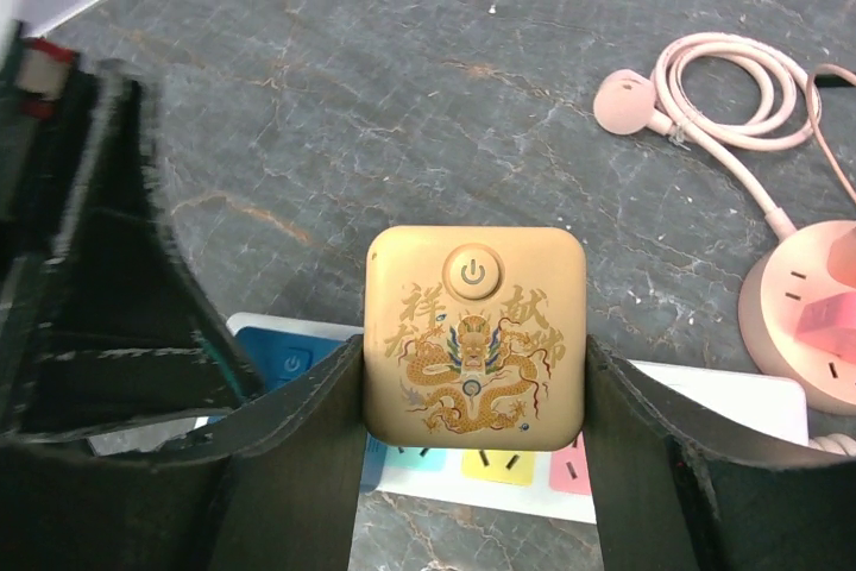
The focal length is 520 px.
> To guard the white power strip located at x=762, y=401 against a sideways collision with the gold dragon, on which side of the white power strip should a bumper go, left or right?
left
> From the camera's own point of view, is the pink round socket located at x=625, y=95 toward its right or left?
right
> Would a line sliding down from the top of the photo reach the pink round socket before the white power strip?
yes
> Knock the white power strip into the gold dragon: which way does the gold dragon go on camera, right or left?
left
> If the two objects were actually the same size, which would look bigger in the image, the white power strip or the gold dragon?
the gold dragon
